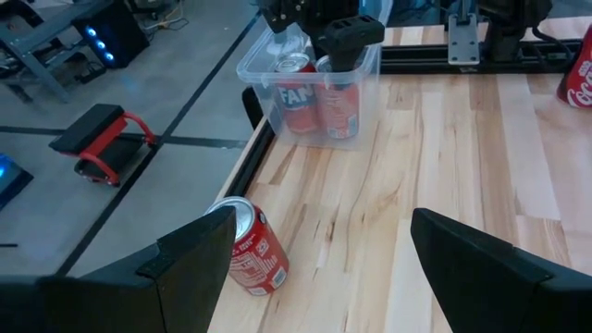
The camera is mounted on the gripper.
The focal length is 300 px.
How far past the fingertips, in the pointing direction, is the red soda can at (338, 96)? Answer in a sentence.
Only counting the approach direction, the red soda can at (338, 96) is forward of the fingertip plane by 31.5 cm.
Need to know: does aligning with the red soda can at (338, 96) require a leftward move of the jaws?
no
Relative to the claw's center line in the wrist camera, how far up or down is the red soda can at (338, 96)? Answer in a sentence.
Relative to where the jaws point in the wrist view, the red soda can at (338, 96) is 0.9 cm up.
